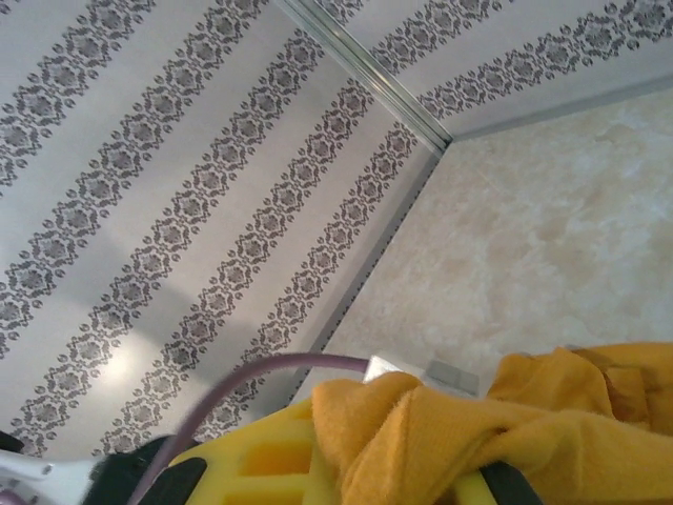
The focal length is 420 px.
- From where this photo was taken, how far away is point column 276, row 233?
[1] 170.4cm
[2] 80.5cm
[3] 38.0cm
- [2] 80.5cm
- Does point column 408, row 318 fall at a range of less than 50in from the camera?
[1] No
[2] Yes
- [2] Yes
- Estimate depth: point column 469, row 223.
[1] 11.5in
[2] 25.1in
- [2] 25.1in
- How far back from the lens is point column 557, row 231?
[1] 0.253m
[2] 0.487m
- [2] 0.487m
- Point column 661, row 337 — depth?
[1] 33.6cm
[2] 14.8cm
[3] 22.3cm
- [1] 33.6cm
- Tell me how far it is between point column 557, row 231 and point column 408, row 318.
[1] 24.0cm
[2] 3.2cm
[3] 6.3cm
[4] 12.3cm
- [1] 24.0cm
